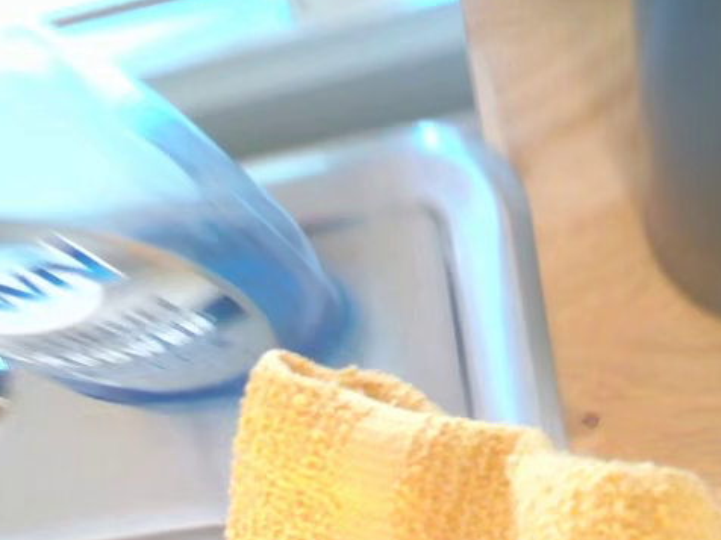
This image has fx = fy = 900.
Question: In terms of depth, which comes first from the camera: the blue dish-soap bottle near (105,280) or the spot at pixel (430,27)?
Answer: Looking at the blue dish-soap bottle near (105,280) and the spot at pixel (430,27), what sits nearer the lens is the blue dish-soap bottle near (105,280).

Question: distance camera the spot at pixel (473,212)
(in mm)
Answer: The range from the camera to the spot at pixel (473,212) is 300mm.

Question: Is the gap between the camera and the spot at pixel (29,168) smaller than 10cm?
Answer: No

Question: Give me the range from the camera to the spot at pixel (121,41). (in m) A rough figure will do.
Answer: The spot at pixel (121,41) lies at roughly 0.39m from the camera.

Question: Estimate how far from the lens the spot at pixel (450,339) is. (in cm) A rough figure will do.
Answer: From the lens, the spot at pixel (450,339) is about 29cm away.

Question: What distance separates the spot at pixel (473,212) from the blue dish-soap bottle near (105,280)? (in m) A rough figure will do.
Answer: The actual distance between the spot at pixel (473,212) and the blue dish-soap bottle near (105,280) is close to 0.14m.

